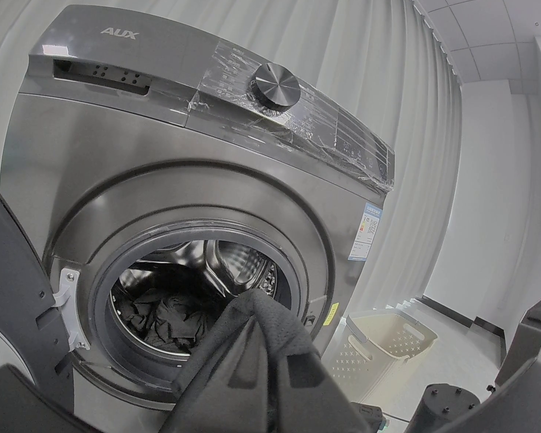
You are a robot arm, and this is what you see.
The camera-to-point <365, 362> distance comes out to forty-eight centimetres.
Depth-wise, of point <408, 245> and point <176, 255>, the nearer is point <176, 255>.
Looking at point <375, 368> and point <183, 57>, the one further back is point <375, 368>.
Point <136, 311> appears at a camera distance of forty-one centimetres.
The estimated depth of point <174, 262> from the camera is forty-nine centimetres.
